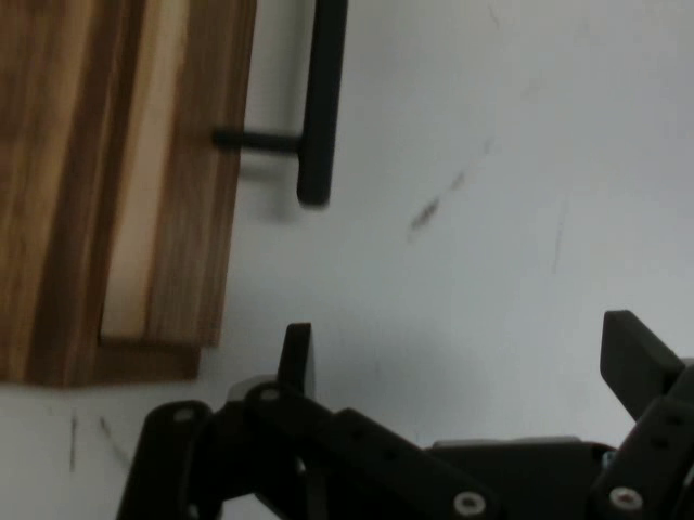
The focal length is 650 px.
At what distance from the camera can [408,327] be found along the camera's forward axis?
33.6 cm

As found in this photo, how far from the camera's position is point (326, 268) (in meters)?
0.344

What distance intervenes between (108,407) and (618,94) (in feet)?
1.023

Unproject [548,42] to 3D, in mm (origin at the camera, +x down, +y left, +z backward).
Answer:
(-118, -109, -360)

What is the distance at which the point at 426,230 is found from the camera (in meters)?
0.344

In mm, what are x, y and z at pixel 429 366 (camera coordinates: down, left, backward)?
(55, -42, -332)

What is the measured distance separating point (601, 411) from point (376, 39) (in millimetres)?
229

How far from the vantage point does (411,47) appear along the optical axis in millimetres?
365

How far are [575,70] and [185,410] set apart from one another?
302 mm

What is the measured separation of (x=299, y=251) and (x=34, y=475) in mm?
174

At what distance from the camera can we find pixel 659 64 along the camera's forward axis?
352mm

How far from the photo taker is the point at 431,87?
0.360 metres

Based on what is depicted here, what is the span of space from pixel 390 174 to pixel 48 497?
0.784ft

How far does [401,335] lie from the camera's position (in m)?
0.335

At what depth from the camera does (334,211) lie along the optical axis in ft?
1.146

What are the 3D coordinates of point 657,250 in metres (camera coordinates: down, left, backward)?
(-0.004, -0.157, -0.335)

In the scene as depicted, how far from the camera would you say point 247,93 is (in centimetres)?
36.4

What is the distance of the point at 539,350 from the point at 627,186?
0.097 meters
